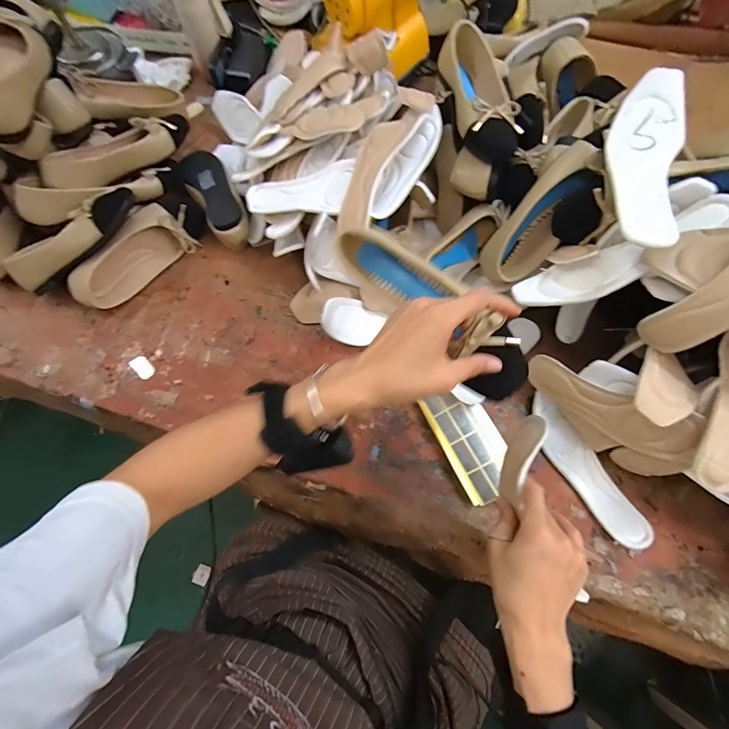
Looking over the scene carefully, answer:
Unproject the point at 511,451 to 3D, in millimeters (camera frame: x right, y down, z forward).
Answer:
(155, 92, 376)

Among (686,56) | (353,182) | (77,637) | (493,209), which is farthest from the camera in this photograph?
(686,56)

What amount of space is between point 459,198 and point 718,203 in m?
0.305

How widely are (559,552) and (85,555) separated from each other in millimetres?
353

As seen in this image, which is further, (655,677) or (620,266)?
(655,677)

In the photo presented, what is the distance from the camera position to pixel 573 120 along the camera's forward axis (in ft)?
1.850

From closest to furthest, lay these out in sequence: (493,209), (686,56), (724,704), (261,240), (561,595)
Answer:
(561,595)
(493,209)
(261,240)
(724,704)
(686,56)

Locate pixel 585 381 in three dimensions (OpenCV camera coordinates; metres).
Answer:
(0.274, 0.022, 0.443)

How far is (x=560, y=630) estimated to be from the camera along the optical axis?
299mm

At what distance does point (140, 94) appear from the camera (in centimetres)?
65.1

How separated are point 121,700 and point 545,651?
0.981 ft

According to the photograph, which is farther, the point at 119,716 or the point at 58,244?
the point at 58,244

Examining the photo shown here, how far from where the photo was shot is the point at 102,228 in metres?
0.493

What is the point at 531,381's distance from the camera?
0.498 meters

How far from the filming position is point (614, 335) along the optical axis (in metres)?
0.541

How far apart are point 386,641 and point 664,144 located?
63.0 cm

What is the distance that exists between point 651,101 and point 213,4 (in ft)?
2.350

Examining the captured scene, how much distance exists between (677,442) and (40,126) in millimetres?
861

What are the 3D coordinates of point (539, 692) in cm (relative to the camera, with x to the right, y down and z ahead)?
(13.6, 25.5, 27.8)

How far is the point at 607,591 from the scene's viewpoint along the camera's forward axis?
41.7 cm

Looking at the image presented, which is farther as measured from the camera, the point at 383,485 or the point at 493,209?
the point at 493,209

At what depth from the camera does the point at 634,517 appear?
445mm

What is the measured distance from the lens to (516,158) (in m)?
0.512
